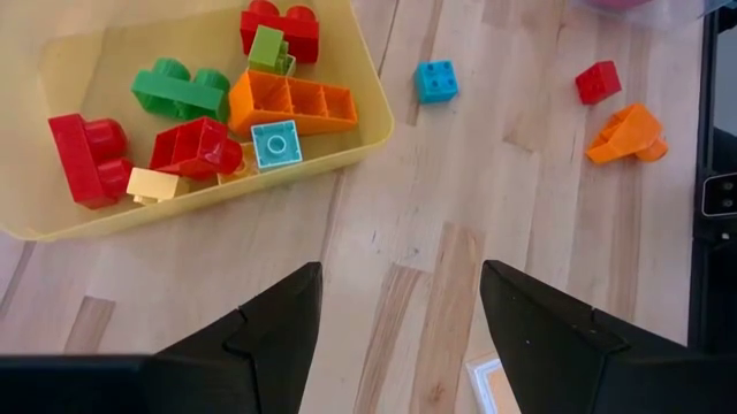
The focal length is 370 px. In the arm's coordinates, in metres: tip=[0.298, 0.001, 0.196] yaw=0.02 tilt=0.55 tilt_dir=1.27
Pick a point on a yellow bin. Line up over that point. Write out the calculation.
Yellow bin: at (77, 53)
Where the gripper would land: (336, 275)
Gap right in the picture ≈ -0.216 m
Gap up in the picture ≈ 0.179 m
Picture right, in the arm's axes = (cos(yaw), sin(yaw)) = (cos(0.02), sin(0.02)) = (1.000, 0.020)
Picture up, in the arm's axes = (-sin(yaw), cos(yaw)) = (-0.020, 1.000)
Move = gap right × picture right + gap up × picture up = -0.216 × (1.000, 0.020) + 0.179 × (-0.020, 1.000) = (-0.220, 0.175) m
Target = tip + move = (0.298, 0.001) + (-0.220, 0.175) = (0.078, 0.176) m
Distance to move = √((-0.220)² + 0.175²) = 0.281 m
Lined up already (within 0.02 m)? 0.281 ≥ 0.02, so no
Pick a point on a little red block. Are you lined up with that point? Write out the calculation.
Little red block: at (597, 82)
Where the gripper would land: (336, 275)
Gap right in the picture ≈ 0.257 m
Gap up in the picture ≈ 0.191 m
Picture right, in the arm's axes = (cos(yaw), sin(yaw)) = (cos(0.02), sin(0.02)) = (1.000, 0.020)
Picture up, in the arm's axes = (-sin(yaw), cos(yaw)) = (-0.020, 1.000)
Move = gap right × picture right + gap up × picture up = 0.257 × (1.000, 0.020) + 0.191 × (-0.020, 1.000) = (0.253, 0.196) m
Target = tip + move = (0.298, 0.001) + (0.253, 0.196) = (0.551, 0.197) m
Distance to move = √(0.253² + 0.196²) = 0.320 m
Lined up (within 0.02 m)? 0.320 ≥ 0.02, so no
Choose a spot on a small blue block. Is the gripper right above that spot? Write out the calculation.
Small blue block: at (435, 82)
Where the gripper would land: (336, 275)
Gap right in the picture ≈ 0.085 m
Gap up in the picture ≈ 0.173 m
Picture right, in the arm's axes = (cos(yaw), sin(yaw)) = (cos(0.02), sin(0.02)) = (1.000, 0.020)
Picture up, in the arm's axes = (-sin(yaw), cos(yaw)) = (-0.020, 1.000)
Move = gap right × picture right + gap up × picture up = 0.085 × (1.000, 0.020) + 0.173 × (-0.020, 1.000) = (0.082, 0.175) m
Target = tip + move = (0.298, 0.001) + (0.082, 0.175) = (0.380, 0.176) m
Distance to move = √(0.082² + 0.175²) = 0.193 m
Lined up (within 0.02 m)? 0.193 ≥ 0.02, so no
